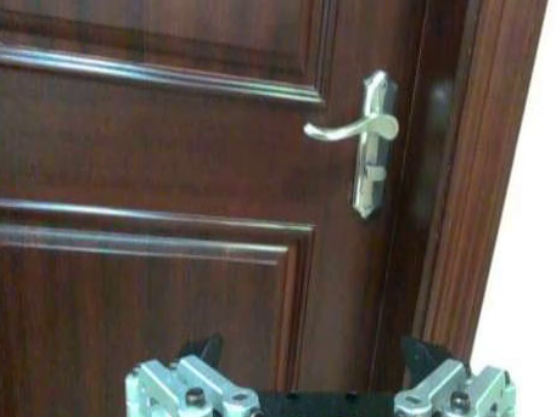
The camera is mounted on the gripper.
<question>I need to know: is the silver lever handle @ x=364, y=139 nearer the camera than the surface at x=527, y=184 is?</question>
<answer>No</answer>
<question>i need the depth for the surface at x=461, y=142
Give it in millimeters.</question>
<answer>Roughly 447 millimeters</answer>
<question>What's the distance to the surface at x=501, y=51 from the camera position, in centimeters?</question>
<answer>Roughly 42.5 centimeters</answer>
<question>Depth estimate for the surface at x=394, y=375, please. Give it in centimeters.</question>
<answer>Roughly 55.3 centimeters</answer>
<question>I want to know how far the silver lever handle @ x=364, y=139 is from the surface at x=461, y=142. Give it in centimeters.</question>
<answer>Roughly 13.0 centimeters</answer>
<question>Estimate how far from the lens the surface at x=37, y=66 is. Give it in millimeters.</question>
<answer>Roughly 494 millimeters</answer>
